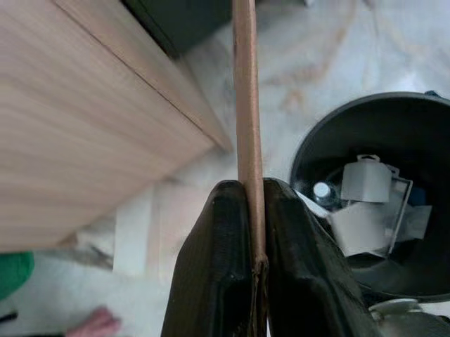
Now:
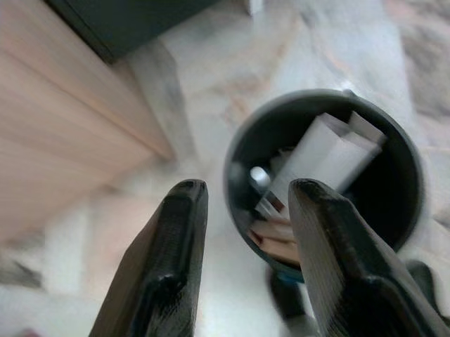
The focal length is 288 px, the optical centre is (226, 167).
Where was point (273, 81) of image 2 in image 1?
[333, 68]
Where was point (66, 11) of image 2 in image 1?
[138, 9]
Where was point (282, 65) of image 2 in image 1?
[342, 52]
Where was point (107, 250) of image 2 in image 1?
[169, 237]
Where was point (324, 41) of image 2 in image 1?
[389, 23]
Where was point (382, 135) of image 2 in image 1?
out of view
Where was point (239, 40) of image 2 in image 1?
[295, 30]
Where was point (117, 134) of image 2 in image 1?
[181, 122]
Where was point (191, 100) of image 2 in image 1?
hidden
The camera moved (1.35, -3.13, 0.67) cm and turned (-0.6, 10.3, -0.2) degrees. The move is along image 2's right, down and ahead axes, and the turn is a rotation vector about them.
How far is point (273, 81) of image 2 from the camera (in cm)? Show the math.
Match in image 1: (333, 68)
Lens distortion: small
Corrected for the turn = (333, 68) rotated by (0.6, -10.3, 0.2) degrees = (278, 70)
Shift in y = 70 - 81 = -11 px
Pixels from centre = 70 - 167 = -97 px
Depth = (focal length * move down - pixels from centre * move ahead) / shift = (288 * (-3.13) - (-97) * 0.67) / (-11) = (-901.44 - (-64.99)) / (-11) = -836.45 / (-11) = 76.0 cm
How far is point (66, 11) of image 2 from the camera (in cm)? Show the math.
Match in image 1: (138, 9)
Lens distortion: small
Corrected for the turn = (138, 9) rotated by (0.6, -10.3, 0.2) degrees = (77, -8)
Shift in y = -8 - 11 = -19 px
Pixels from centre = -8 - 167 = -175 px
Depth = (focal length * move down - pixels from centre * move ahead) / shift = (288 * (-3.13) - (-175) * 0.67) / (-19) = (-901.44 - (-117.25)) / (-19) = -784.19 / (-19) = 41.3 cm
